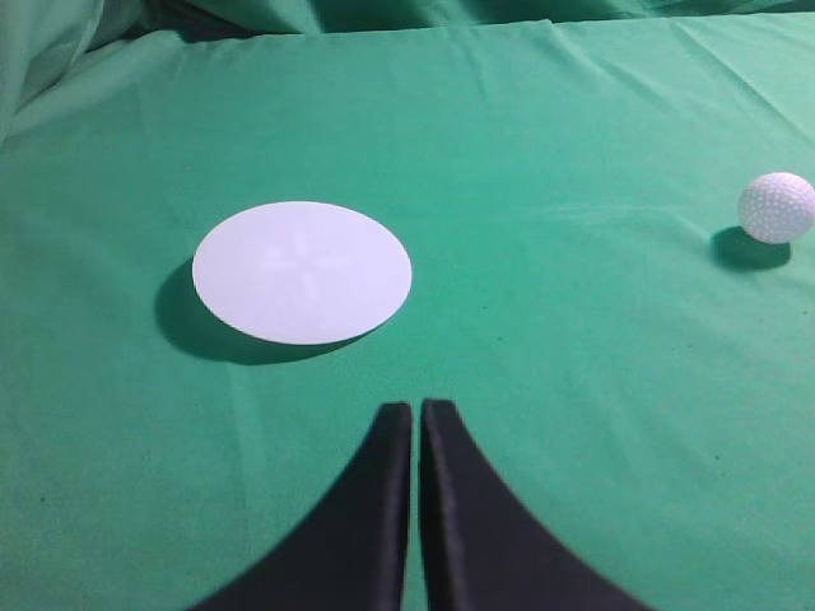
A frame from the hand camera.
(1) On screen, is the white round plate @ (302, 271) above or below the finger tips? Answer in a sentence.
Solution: The white round plate @ (302, 271) appears above the finger tips in the photo.
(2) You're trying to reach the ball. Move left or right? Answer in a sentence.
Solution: To center on the ball, the arm must translate right.
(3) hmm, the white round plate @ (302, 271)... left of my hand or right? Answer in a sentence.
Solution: Relative to the gripper, the white round plate is on the left.
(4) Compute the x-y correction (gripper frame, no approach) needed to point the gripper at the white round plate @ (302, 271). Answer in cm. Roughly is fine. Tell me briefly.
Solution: You'd move 6 cm left and 5 cm down.
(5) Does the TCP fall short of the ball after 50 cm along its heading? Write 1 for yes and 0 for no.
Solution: 0
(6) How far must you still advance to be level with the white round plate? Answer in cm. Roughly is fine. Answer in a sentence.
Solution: The forward distance from the fingertips along the tool axis to the white round plate is 22 cm.
